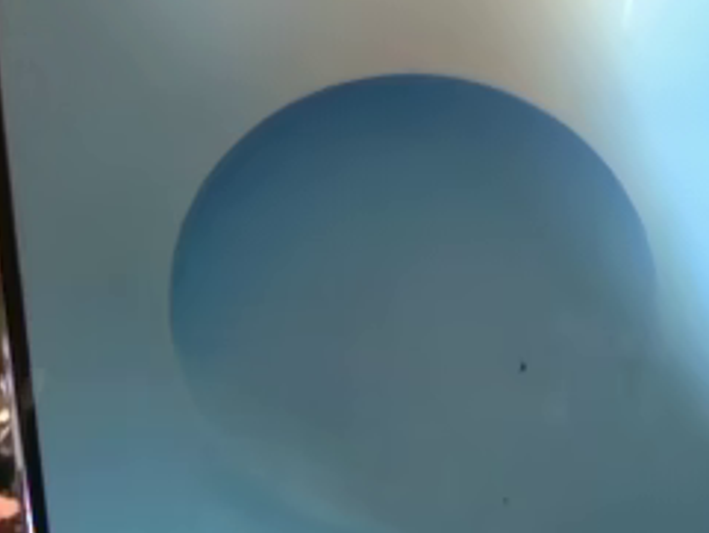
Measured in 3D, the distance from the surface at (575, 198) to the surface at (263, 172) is 1.0 in.
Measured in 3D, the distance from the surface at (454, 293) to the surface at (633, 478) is 1.0 in.
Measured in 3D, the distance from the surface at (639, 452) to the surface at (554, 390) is 0.4 in.
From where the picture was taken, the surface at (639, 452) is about 3.4 in away.
